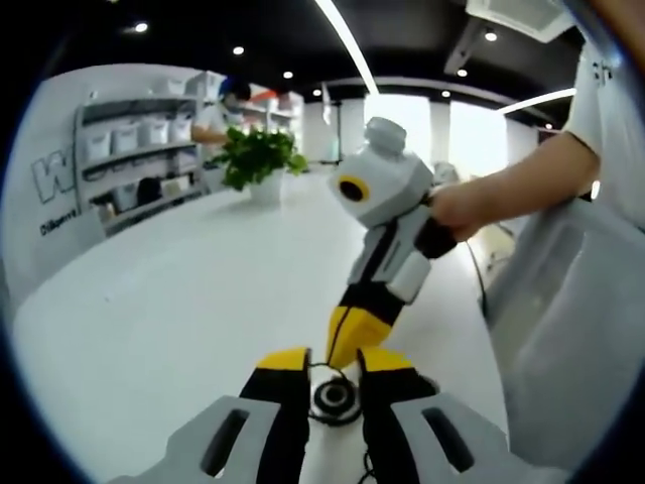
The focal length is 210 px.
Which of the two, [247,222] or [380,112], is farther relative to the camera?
[380,112]

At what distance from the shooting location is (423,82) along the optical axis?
3.131m

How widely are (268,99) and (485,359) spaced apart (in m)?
3.729

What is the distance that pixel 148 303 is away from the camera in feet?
0.790

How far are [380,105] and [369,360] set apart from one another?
17.339 feet

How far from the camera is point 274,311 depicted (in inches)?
9.83

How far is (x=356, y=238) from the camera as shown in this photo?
0.450 meters

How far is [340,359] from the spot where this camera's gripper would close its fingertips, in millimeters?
25

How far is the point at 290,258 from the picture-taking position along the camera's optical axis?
37.2cm

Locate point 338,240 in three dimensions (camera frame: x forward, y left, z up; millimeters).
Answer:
(439, -18, 15)

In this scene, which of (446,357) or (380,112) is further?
(380,112)

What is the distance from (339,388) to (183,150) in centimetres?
299.6

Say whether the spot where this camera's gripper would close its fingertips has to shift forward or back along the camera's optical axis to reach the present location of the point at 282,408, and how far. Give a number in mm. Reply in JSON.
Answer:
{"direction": "back", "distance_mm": 58}

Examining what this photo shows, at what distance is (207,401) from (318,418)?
10.0 cm

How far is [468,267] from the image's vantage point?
1.060 feet

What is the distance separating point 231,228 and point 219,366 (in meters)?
0.431

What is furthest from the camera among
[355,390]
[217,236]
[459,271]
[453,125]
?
[453,125]

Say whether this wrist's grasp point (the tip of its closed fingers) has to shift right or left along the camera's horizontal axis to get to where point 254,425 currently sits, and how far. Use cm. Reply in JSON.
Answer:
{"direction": "left", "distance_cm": 2.6}

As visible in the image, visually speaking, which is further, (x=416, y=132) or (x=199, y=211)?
(x=416, y=132)

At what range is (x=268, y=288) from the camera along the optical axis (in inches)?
11.49

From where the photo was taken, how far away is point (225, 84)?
2.267 m

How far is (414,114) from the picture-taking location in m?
3.895

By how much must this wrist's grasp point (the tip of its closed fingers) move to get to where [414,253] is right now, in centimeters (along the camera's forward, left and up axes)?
(1.7, -5.2, 5.5)

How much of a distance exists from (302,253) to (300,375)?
12.53 inches

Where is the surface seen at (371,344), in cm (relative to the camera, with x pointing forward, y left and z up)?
(13.0, -2.8, -6.4)

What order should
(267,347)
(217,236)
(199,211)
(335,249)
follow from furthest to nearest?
(199,211) > (217,236) > (335,249) > (267,347)

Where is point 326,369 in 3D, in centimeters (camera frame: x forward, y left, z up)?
(17.3, 0.3, -11.1)
